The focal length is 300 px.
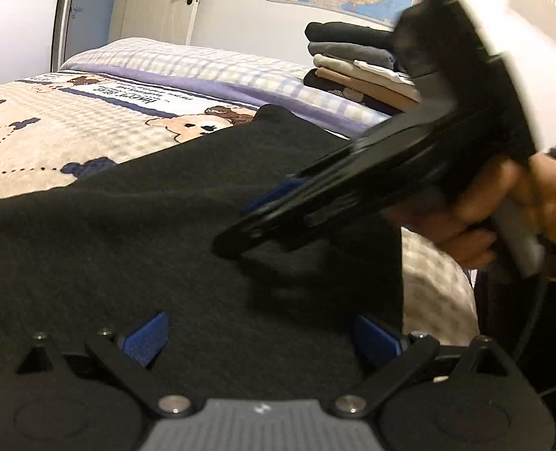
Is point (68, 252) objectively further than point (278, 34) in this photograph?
No

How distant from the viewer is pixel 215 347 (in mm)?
132

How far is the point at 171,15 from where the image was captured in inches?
65.12

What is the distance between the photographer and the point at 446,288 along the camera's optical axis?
237mm

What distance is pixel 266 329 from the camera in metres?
0.15

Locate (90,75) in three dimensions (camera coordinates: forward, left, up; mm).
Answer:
(734, 584, 493)

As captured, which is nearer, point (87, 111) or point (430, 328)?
point (430, 328)

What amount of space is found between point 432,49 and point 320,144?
0.29 meters

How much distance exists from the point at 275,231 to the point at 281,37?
1.85 metres

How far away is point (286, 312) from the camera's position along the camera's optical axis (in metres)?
0.16

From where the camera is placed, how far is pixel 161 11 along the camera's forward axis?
1661mm

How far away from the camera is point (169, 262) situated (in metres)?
0.17

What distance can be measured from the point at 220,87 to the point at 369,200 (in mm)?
620

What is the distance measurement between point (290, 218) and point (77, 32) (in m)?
3.78

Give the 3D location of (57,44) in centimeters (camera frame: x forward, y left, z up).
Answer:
(110.1, 119.7, 104.5)

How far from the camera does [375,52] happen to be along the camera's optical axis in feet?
1.63

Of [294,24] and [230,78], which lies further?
[294,24]

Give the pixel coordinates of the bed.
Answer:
(43,134)
